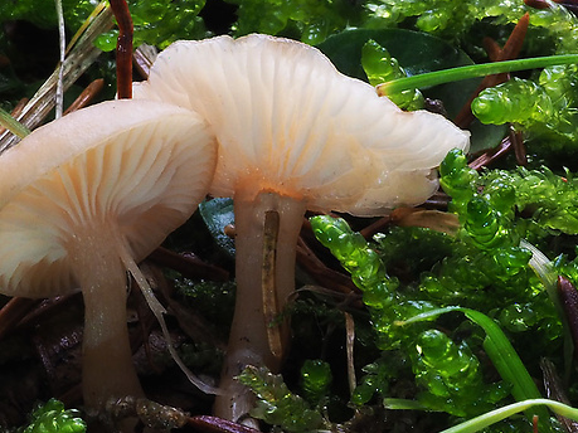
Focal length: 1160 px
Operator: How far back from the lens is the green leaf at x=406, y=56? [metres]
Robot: Looking through the camera, the green leaf at x=406, y=56 is about 0.129 m away.
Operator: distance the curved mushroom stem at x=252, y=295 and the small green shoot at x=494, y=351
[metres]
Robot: The curved mushroom stem at x=252, y=295 and the small green shoot at x=494, y=351 sit about 0.026 m from each other.
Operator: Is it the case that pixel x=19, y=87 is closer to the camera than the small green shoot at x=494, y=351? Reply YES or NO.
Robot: NO
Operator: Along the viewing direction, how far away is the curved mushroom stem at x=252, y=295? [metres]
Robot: The distance between the lens and the curved mushroom stem at x=252, y=295 is 0.117 m.
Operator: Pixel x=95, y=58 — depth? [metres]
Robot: The range from the camera to pixel x=95, y=58 is 0.132 m.
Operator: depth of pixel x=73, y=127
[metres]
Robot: In this image, the depth of pixel x=73, y=127 is roughly 0.099 m.
